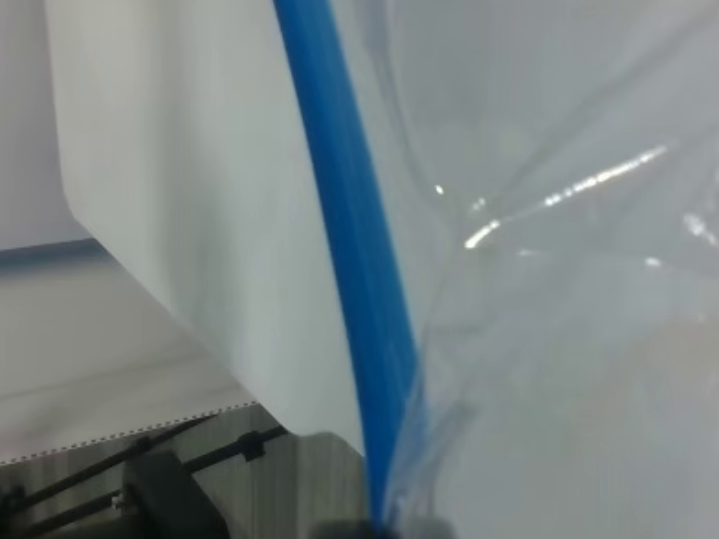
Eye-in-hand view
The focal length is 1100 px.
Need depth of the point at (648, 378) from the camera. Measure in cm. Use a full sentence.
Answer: From the viewpoint of this photo, the point at (648, 378) is 32.5 cm away.
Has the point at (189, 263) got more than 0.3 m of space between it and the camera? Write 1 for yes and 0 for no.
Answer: 1
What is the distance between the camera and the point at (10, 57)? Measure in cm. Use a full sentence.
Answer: From where the picture was taken, the point at (10, 57) is about 83.0 cm away.
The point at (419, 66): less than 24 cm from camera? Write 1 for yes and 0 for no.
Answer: 0
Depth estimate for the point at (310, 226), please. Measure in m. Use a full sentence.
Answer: The camera is separated from the point at (310, 226) by 0.503 m.
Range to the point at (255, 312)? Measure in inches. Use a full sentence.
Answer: In this image, the depth of the point at (255, 312) is roughly 22.4 in.
